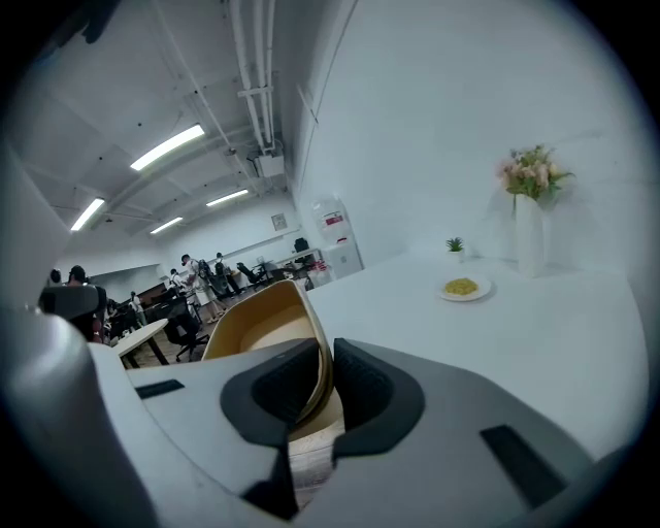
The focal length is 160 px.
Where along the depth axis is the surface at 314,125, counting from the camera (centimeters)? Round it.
About 138 centimeters
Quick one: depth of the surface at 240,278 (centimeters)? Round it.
About 492 centimeters
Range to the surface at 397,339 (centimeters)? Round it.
About 28 centimeters
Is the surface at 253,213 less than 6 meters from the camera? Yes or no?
Yes
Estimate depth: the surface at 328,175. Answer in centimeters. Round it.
About 160 centimeters
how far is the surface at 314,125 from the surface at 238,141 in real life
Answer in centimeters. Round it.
About 220 centimeters
